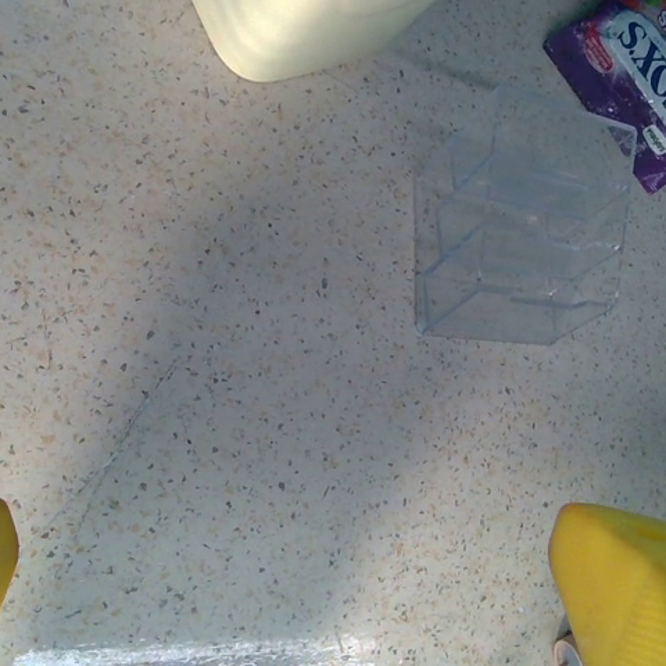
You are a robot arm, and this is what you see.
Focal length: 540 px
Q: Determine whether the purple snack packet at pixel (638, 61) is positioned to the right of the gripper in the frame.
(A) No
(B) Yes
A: B
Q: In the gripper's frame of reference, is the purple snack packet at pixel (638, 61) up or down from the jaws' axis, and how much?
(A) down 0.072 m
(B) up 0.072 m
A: B
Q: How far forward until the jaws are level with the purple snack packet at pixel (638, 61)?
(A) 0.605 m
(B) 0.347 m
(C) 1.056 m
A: B
